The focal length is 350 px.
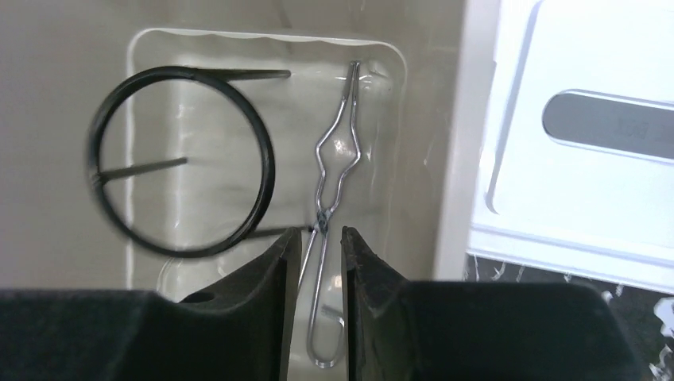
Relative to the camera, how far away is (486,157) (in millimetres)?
241

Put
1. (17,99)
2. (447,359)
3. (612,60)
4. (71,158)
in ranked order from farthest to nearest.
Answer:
1. (612,60)
2. (71,158)
3. (17,99)
4. (447,359)

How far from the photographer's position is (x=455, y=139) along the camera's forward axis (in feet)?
0.376

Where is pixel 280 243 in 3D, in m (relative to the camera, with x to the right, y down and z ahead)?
(-0.020, 0.017, 0.120)

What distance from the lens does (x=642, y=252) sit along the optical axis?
0.800ft

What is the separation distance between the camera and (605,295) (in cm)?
26.2

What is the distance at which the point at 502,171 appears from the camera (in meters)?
0.242

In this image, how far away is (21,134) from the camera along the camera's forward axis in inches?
6.33

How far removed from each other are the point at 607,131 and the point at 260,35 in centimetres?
24.0

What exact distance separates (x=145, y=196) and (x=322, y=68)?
0.521ft

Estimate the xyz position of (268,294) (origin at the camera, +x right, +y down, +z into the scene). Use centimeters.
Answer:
(-1.7, 2.5, 8.4)

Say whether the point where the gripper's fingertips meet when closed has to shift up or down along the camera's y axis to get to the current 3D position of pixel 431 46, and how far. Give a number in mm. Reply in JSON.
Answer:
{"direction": "up", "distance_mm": 83}

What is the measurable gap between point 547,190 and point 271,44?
214mm

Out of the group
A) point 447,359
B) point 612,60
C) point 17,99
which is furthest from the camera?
point 612,60

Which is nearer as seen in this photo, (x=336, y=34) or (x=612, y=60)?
(x=336, y=34)

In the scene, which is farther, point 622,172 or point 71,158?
point 622,172

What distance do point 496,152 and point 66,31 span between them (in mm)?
263

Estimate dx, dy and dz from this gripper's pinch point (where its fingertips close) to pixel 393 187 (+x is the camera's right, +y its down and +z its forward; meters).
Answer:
(0.048, -0.022, 0.101)

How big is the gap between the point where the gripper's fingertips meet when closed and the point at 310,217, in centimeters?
12.0

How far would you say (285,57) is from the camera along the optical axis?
0.241 m

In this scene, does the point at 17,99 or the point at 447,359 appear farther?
the point at 17,99

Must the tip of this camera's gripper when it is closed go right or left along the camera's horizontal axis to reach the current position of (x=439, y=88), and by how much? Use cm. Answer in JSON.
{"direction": "right", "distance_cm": 4.8}

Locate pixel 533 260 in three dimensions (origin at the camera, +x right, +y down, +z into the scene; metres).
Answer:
(0.144, 0.049, 0.252)

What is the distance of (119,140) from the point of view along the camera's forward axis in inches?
8.74

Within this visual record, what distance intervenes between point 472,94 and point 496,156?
14.6 cm

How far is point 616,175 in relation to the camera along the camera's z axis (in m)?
0.236

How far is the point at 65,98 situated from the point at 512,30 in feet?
0.891
